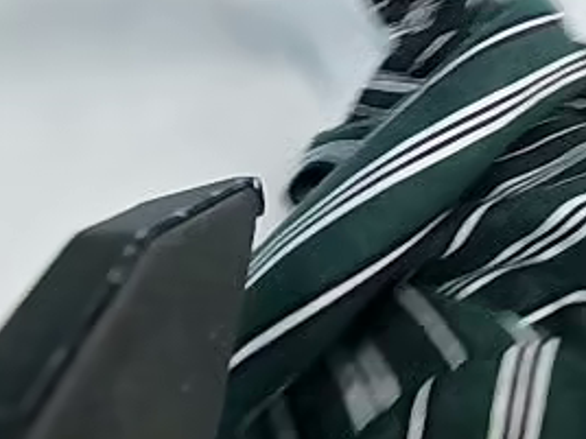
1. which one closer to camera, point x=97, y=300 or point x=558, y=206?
point x=97, y=300
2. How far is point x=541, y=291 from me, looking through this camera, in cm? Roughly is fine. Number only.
19
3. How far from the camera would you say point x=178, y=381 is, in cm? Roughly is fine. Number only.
8
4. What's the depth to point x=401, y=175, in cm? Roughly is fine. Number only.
19
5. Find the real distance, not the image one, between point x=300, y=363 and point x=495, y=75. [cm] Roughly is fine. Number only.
11
